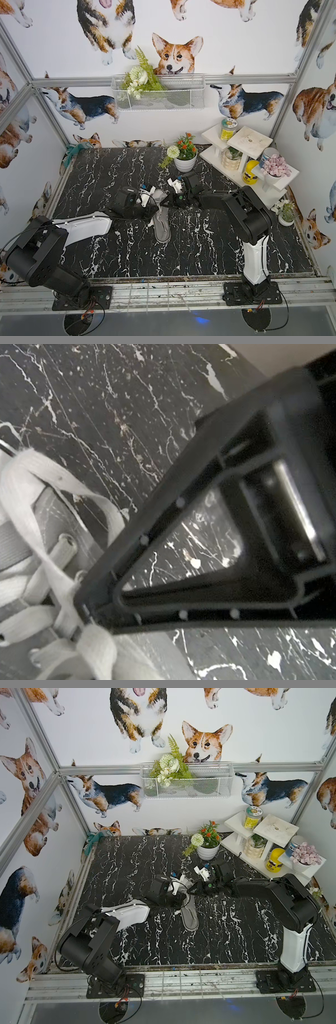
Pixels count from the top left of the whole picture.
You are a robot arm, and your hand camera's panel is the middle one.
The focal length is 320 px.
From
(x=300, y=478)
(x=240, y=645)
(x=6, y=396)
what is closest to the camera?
(x=300, y=478)

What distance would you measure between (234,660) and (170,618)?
9.6 centimetres

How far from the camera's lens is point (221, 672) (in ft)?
0.610

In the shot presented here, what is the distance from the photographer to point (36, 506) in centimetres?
11.6

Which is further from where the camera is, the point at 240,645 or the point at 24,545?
the point at 240,645

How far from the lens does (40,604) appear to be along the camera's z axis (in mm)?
109

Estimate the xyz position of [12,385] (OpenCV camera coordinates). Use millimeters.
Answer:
(-95, -73, 180)

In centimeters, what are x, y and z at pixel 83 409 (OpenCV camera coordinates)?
(-5.6, -6.3, 20.0)

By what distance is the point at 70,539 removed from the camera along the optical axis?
11.9 centimetres

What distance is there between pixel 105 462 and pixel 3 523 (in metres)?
0.094

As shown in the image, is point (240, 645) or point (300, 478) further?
point (240, 645)

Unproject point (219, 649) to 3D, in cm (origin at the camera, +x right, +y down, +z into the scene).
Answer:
(2.8, 7.5, 19.1)

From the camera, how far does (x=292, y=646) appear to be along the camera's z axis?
0.219 m

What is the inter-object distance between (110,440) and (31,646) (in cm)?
13.2

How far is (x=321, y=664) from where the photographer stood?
0.226 metres

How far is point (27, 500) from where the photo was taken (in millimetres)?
114

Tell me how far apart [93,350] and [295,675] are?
0.243m

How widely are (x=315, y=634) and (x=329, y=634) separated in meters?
0.013

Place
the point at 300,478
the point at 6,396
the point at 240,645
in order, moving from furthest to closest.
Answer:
the point at 240,645 → the point at 6,396 → the point at 300,478

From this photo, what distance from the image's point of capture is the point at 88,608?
11.0cm

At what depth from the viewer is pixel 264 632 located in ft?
0.690

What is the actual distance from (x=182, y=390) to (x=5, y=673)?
217mm
